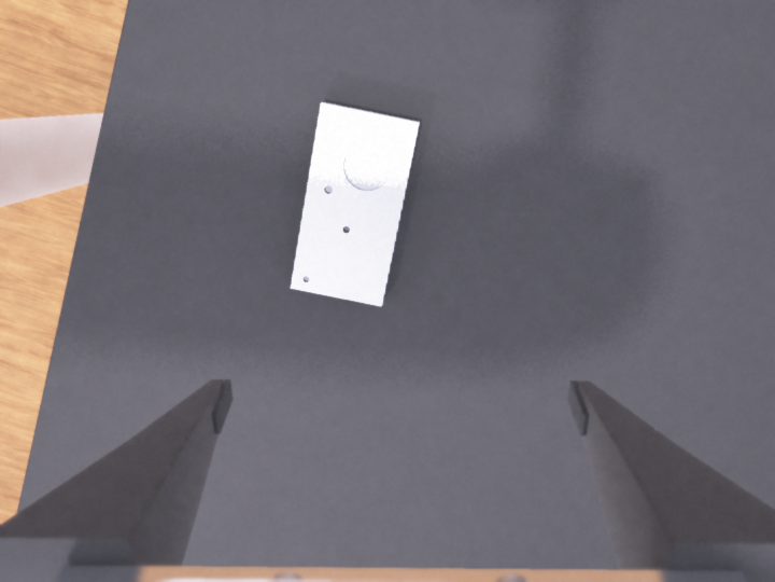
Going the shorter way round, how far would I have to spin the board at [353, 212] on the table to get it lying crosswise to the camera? around 79°
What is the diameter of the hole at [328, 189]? around 0.005 metres
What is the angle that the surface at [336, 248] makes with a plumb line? around 90°
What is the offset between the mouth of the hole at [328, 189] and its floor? around 0.006 metres
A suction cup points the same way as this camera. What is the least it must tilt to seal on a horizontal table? around 16°
